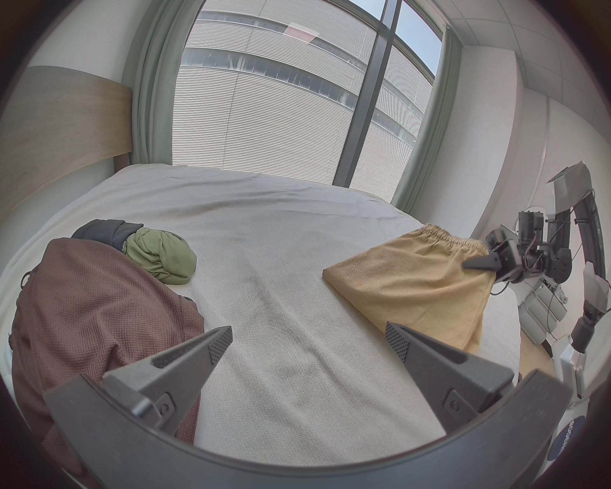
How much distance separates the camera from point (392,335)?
8.1 centimeters

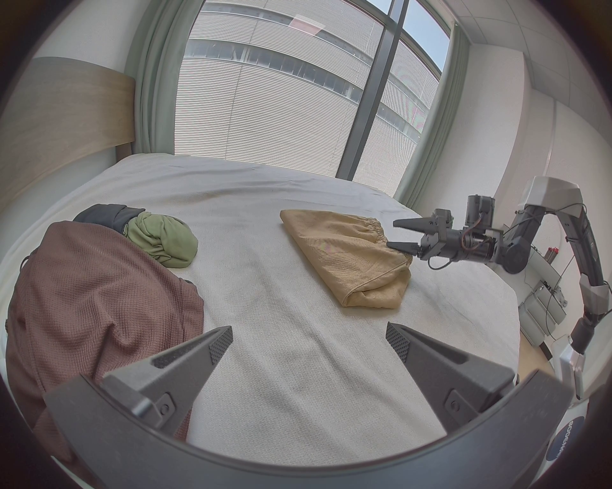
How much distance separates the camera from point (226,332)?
8.5 centimeters

